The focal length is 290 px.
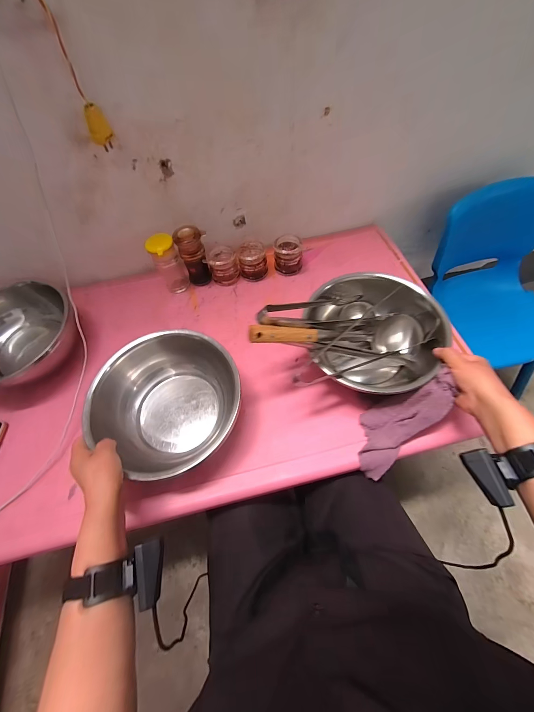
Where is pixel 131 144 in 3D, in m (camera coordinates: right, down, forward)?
(-0.249, -0.388, 0.523)

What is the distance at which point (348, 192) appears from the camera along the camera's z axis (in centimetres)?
69.7

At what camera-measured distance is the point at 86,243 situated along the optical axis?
65.6cm

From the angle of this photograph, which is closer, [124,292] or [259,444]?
[259,444]

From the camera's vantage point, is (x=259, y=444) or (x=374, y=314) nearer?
(x=259, y=444)

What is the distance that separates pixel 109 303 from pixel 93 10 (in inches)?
19.35

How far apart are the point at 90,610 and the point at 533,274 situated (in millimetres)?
1705

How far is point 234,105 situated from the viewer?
1.631 ft

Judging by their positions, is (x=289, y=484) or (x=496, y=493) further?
(x=289, y=484)

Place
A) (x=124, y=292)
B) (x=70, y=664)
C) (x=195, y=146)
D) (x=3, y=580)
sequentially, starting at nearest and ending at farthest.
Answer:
(x=70, y=664)
(x=195, y=146)
(x=124, y=292)
(x=3, y=580)

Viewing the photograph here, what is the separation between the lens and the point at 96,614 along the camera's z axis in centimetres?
31.2

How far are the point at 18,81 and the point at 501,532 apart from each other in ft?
4.722

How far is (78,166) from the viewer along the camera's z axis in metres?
0.533

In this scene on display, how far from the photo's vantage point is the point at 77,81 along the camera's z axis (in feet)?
1.414

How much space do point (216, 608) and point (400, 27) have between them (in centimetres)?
102.1

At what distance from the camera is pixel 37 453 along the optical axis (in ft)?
1.887

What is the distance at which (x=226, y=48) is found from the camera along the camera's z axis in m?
0.441

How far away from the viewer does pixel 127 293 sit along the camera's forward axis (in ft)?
2.398

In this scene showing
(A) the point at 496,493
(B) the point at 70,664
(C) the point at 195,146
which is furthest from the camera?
(C) the point at 195,146

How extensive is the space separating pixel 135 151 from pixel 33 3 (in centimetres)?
19.2

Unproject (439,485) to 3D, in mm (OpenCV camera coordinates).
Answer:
(549, 412, 907)

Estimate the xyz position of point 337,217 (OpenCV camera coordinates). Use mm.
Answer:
(183, -362, 746)

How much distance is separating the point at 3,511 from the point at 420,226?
116.6cm
